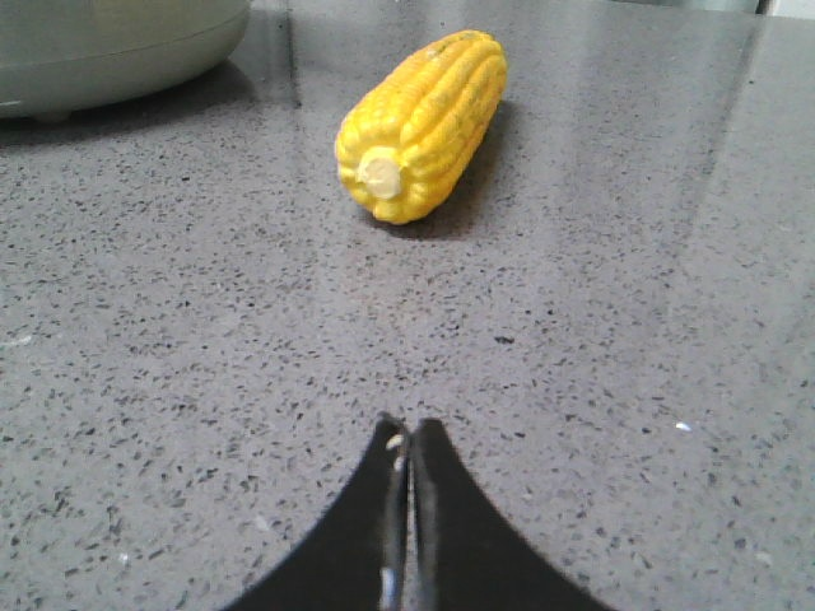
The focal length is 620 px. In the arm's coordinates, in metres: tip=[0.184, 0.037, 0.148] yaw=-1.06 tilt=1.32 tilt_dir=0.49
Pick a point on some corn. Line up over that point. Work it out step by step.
Corn: at (423, 122)
Going straight down, the gripper lands at: (408, 569)
Error right in the picture ≈ 0.005 m
Error up in the picture ≈ 0.146 m
Picture right, in the arm's axes = (cos(yaw), sin(yaw)) = (cos(-1.06), sin(-1.06)) = (0.489, -0.872)
Picture up, in the arm's axes = (-sin(yaw), cos(yaw)) = (0.872, 0.489)
Move = error right × picture right + error up × picture up = 0.005 × (0.489, -0.872) + 0.146 × (0.872, 0.489) = (0.130, 0.067) m
Goal = tip + move = (0.184, 0.037) + (0.130, 0.067) = (0.314, 0.104) m
Length of the move = √(0.130² + 0.067²) = 0.146 m
Lined up before the move (within 0.02 m)? 0.146 ≥ 0.02, so no
